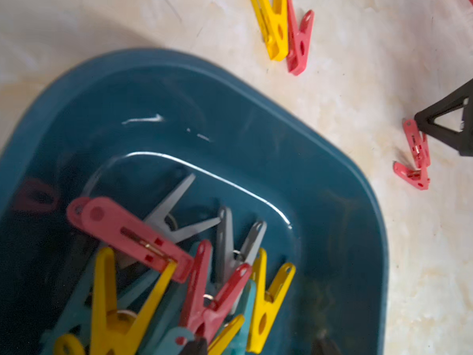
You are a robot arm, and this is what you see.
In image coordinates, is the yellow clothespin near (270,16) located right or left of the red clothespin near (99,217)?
right
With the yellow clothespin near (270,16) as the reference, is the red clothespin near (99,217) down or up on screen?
down
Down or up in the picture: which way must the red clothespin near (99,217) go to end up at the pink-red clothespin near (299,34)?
up
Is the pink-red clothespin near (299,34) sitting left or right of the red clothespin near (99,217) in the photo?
right
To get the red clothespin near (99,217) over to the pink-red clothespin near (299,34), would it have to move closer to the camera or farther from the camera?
farther
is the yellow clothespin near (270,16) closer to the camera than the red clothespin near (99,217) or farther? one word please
farther
